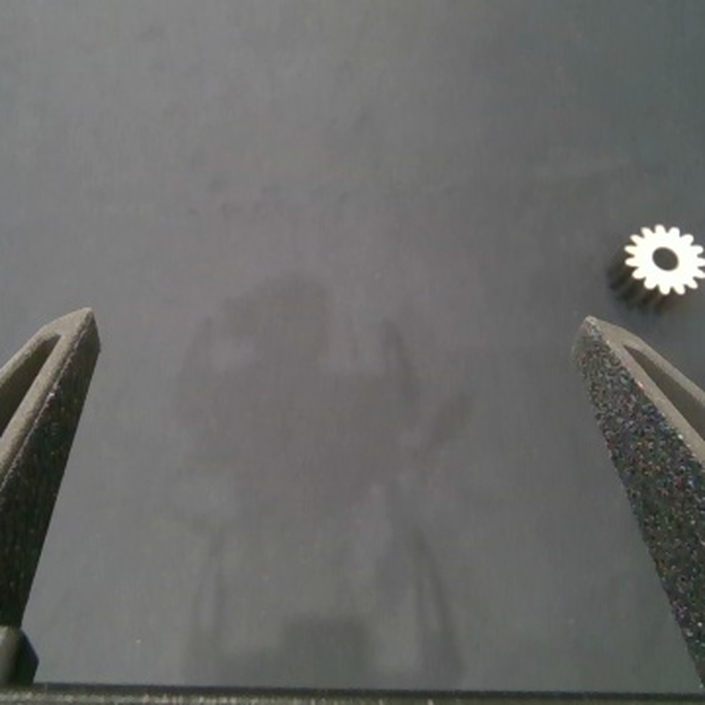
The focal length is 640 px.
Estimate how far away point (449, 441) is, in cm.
34.3
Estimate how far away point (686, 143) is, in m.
0.403
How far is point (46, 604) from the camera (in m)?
0.323
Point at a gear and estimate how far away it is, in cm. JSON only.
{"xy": [660, 271], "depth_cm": 34.4}
